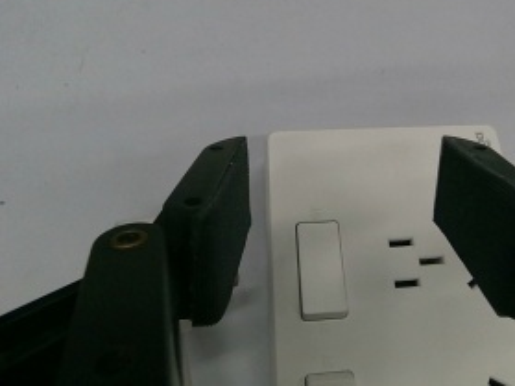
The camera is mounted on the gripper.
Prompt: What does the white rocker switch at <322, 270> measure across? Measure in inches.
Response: approximately 0.5 inches

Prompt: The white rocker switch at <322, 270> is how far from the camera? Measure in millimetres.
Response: approximately 124 millimetres

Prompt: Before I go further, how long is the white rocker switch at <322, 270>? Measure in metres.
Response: approximately 0.029 metres

